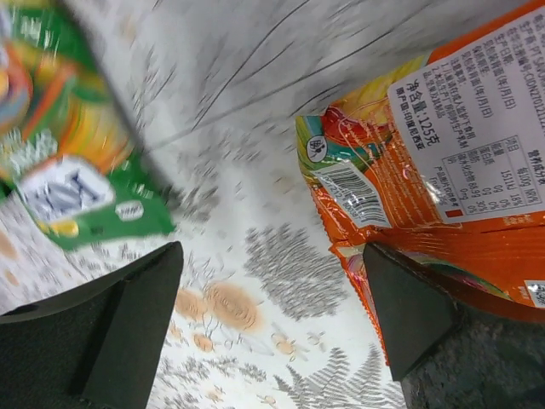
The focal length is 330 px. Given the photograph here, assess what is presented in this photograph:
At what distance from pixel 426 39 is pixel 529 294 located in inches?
3.44

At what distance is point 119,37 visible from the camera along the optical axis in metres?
0.154

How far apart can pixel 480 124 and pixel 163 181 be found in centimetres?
15.3

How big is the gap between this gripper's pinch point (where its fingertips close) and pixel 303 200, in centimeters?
2.6

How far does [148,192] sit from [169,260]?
0.062 meters

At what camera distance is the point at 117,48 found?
158 mm

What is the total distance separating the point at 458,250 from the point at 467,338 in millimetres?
48

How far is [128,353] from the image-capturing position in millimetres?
95

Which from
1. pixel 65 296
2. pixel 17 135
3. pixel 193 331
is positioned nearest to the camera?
pixel 65 296

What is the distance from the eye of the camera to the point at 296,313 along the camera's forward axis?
192 mm

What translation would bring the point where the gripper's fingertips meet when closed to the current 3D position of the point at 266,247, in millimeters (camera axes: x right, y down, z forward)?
(-4, 2, 28)

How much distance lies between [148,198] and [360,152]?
0.390ft

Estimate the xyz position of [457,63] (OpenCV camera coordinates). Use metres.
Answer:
(0.050, -0.040, 0.090)

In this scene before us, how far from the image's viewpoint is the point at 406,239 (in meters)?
0.121

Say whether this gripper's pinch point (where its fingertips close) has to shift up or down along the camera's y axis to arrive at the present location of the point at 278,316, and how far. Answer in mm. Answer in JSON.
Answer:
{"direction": "down", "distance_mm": 46}

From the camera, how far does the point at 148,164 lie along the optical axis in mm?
185

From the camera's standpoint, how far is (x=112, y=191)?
17.7cm

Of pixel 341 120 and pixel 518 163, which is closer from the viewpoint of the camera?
pixel 518 163

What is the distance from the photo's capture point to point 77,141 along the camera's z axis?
0.165 m

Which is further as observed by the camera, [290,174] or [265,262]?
[265,262]

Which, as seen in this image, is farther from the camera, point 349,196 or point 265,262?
point 265,262

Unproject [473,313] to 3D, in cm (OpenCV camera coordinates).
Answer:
(4.2, 2.2, 7.0)

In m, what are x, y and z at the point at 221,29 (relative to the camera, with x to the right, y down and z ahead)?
(-0.021, -0.072, 0.132)

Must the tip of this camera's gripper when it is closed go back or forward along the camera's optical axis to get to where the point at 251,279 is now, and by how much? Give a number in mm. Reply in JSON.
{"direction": "forward", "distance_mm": 45}

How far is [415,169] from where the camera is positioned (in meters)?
0.107

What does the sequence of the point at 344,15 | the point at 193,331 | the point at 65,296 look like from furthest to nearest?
the point at 193,331 → the point at 344,15 → the point at 65,296

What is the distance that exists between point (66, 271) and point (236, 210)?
8.10 inches
